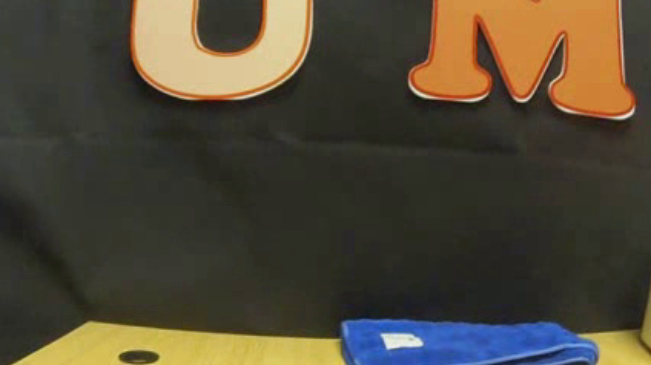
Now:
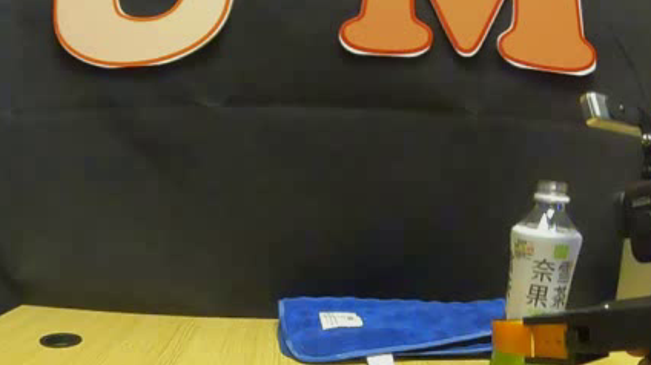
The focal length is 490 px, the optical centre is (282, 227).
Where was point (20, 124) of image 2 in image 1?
[97, 149]
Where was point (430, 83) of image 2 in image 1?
[487, 125]
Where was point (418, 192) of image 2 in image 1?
[473, 225]
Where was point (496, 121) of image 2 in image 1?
[544, 161]
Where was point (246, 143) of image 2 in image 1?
[319, 176]
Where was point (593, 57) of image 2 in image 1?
[632, 102]
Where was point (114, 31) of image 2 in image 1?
[193, 64]
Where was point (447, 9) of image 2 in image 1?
[505, 57]
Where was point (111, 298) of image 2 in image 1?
[178, 317]
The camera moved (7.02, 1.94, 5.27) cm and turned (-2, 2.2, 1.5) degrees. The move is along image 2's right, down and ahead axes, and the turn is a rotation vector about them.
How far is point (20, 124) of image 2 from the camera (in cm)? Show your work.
Match in image 1: (97, 149)
Lens distortion: too large to triangulate
Estimated depth ≈ 62.5 cm
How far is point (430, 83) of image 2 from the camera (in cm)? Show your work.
Match in image 1: (487, 125)
Lens distortion: too large to triangulate
Estimated depth ≈ 59.9 cm
